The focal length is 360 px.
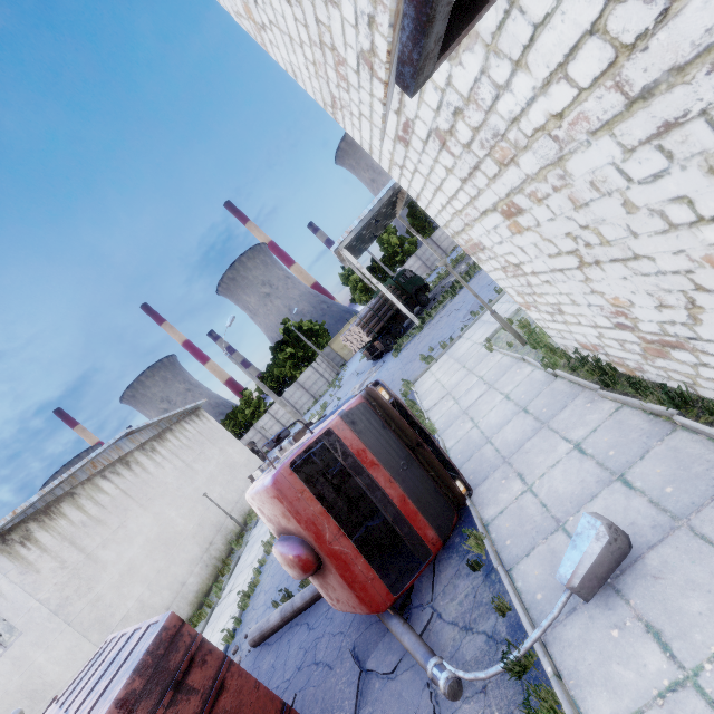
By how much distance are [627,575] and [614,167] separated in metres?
4.08

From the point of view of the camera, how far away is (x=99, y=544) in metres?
15.1

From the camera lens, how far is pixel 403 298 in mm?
29422

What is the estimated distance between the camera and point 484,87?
3232 millimetres

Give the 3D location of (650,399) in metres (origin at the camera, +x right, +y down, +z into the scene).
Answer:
(4.16, 0.61, 5.05)

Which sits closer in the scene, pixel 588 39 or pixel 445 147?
pixel 588 39

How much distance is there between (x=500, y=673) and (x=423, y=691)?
1.37 meters

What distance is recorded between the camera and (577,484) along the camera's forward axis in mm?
5211

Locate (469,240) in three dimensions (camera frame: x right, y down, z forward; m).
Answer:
(2.12, -2.20, 6.75)

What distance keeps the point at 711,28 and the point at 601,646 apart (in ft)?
16.1

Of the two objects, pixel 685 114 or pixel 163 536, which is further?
pixel 163 536

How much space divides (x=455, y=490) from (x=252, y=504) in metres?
3.79

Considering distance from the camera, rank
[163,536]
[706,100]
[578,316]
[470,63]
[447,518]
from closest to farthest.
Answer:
[706,100] → [470,63] → [578,316] → [447,518] → [163,536]

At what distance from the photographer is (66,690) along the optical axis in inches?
280

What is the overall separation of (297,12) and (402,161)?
7.96ft

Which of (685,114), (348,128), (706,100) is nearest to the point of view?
(706,100)

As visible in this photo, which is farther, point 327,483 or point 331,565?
point 327,483

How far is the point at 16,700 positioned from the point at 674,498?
838 inches

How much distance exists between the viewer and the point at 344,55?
473cm

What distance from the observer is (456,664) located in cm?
463

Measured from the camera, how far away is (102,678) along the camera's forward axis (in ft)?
17.1

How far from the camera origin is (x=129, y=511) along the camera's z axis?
56.5 ft

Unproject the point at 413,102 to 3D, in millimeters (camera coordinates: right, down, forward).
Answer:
(687, -3107, 4352)
